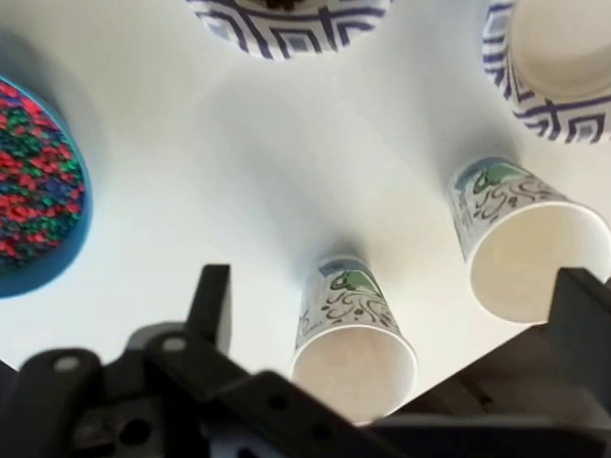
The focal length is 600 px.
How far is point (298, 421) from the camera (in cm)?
8.7
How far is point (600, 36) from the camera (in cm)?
40.3
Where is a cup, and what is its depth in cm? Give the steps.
Pixel: (354, 366)
Opposite edges: (292, 371), (393, 316)
Span in the image = sqrt((393 - 292)**2 + (371 - 316)**2) = 115 px
Physical span ~ 7.9 cm
Depth = focal length * physical span / span in the image = 600 * 7.9 / 115 = 41.2 cm
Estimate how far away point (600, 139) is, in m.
0.40
